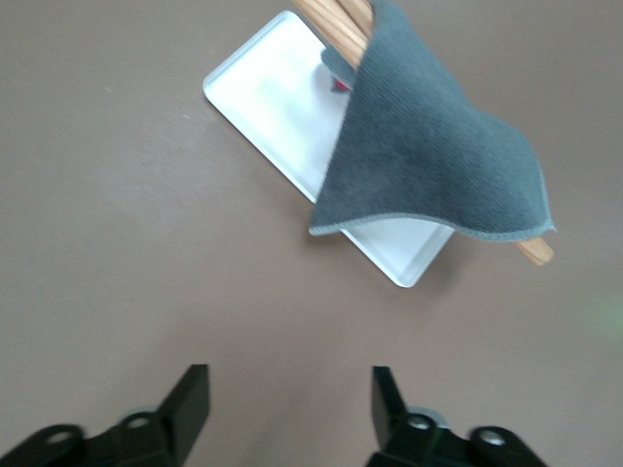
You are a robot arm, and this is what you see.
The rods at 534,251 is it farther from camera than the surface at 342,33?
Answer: Yes
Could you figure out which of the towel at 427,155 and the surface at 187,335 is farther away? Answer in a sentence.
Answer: Measured from the camera, the farther of the towel at 427,155 and the surface at 187,335 is the surface at 187,335.
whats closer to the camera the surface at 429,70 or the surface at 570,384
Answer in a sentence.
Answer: Of the surface at 570,384 and the surface at 429,70, the one nearer the lens is the surface at 429,70.
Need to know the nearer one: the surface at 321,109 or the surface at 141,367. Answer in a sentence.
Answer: Depth-wise, of the surface at 321,109 and the surface at 141,367, the nearer is the surface at 141,367.
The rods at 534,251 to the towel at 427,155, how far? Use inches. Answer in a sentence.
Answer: The towel at 427,155 lies at a distance from the rods at 534,251 of about 3 inches.
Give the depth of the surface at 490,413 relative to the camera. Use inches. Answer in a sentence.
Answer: The surface at 490,413 lies at roughly 14 inches from the camera.
